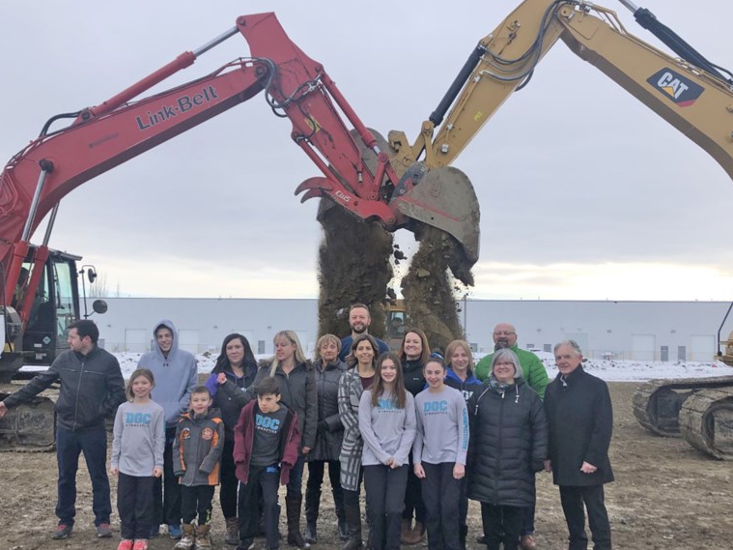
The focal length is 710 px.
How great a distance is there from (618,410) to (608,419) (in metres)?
10.1

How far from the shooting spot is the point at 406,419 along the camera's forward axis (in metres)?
4.89

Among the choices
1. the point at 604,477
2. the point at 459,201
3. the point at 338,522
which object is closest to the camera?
the point at 604,477

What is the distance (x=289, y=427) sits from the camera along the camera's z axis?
5037 millimetres

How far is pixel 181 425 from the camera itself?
5.18 metres

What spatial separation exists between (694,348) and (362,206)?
120 feet

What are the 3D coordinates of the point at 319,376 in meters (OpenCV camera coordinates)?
(-0.35, 0.76, 5.31)

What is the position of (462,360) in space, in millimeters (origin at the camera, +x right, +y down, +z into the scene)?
(729, 648, 5399)

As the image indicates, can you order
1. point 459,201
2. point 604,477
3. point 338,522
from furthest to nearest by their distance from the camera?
point 459,201 > point 338,522 > point 604,477

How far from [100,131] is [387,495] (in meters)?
7.33

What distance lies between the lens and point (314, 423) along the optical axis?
5.12m

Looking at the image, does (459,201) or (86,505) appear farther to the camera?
(459,201)

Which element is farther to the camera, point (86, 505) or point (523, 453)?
point (86, 505)

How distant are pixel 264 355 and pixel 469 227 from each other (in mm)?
30080

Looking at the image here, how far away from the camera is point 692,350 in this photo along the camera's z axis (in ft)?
133

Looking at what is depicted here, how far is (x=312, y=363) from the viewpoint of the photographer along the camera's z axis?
5320 mm

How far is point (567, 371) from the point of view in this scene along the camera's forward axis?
496 cm

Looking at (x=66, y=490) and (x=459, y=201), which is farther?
(x=459, y=201)

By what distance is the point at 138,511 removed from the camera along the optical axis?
5079 millimetres

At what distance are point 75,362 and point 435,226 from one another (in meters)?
5.27

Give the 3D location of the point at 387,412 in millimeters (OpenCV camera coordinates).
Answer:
(147, 950, 4898)

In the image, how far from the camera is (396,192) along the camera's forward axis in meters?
9.68

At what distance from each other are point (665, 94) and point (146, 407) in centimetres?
846
